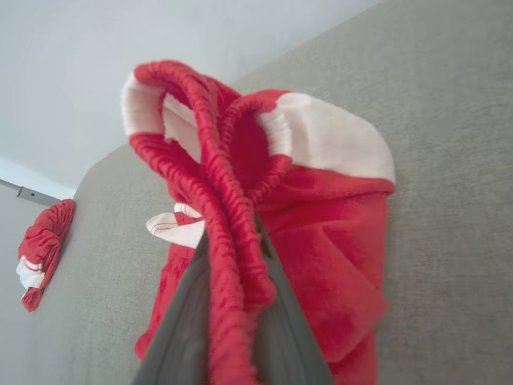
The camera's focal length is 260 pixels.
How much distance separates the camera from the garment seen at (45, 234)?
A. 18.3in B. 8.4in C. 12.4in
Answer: A.
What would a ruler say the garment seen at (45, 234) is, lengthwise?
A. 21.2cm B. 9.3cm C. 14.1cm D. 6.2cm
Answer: A.
